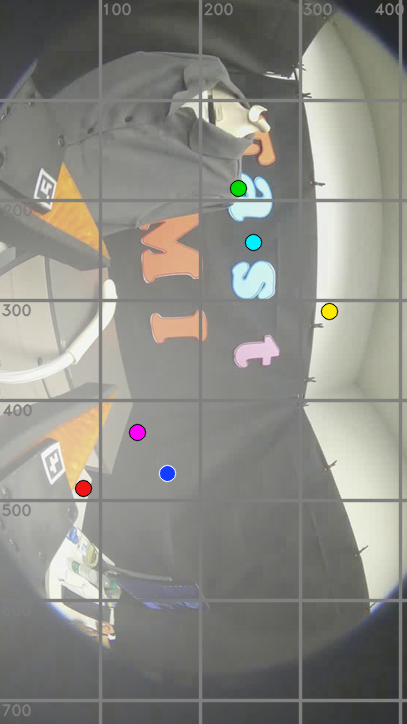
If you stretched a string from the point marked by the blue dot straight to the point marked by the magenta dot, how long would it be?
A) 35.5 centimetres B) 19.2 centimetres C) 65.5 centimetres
A)

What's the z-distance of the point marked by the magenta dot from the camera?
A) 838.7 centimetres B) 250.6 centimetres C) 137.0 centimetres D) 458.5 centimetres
C)

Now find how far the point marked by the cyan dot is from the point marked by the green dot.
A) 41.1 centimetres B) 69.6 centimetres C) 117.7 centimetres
B)

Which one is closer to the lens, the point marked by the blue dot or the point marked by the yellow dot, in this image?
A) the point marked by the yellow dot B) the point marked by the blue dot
B)

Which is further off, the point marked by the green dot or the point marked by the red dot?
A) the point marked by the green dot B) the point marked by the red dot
B)

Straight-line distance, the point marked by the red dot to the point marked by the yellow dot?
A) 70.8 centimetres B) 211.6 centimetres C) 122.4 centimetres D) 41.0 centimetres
B)

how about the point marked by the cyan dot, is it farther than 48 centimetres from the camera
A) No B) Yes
B)

